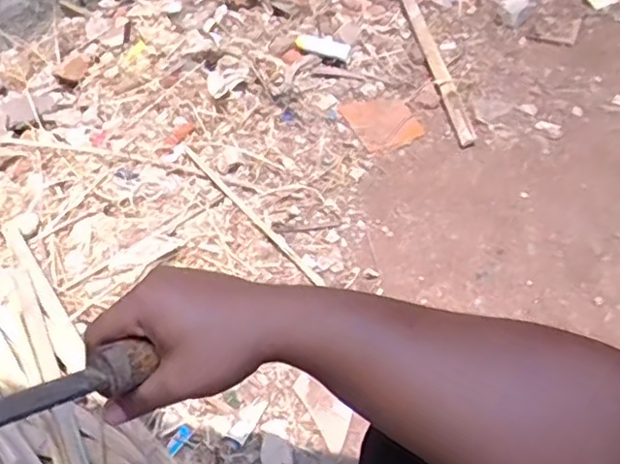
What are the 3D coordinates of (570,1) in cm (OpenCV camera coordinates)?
(63.5, -56.4, 162.4)

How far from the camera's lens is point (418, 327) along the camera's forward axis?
1.308 feet

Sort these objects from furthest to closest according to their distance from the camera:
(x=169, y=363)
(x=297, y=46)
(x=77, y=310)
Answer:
1. (x=297, y=46)
2. (x=77, y=310)
3. (x=169, y=363)

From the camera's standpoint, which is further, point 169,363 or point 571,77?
point 571,77

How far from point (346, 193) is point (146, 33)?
0.684 meters

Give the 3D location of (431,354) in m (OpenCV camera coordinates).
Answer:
(0.070, 0.071, 0.385)

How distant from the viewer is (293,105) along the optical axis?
4.286 ft

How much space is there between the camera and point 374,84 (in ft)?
4.480

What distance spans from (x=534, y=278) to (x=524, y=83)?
53.3cm

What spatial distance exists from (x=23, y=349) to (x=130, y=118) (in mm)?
532

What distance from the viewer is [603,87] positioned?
1376 millimetres

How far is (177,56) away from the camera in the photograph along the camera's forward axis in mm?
1419

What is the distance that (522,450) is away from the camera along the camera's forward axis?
0.369 m

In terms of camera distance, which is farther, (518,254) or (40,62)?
(40,62)

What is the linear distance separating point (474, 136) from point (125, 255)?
0.670 metres

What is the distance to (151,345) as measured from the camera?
1.328 ft

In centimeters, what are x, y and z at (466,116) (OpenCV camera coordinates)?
(30.1, -22.3, 127.9)

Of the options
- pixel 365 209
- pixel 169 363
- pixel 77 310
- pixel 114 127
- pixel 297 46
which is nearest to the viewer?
pixel 169 363

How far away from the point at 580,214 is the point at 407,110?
38.9 cm

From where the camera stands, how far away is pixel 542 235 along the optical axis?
3.530ft

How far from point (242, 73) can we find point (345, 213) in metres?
0.393

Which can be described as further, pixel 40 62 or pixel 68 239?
pixel 40 62

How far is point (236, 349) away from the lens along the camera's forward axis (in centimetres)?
39.2
